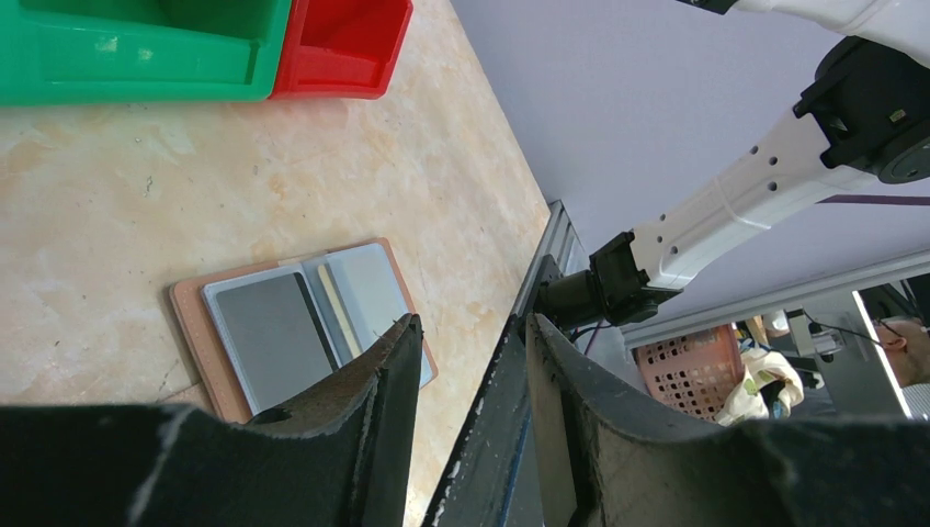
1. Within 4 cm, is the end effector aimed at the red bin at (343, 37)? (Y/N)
N
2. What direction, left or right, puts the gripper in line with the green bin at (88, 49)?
left
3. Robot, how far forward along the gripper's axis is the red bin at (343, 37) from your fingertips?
~24.8 cm
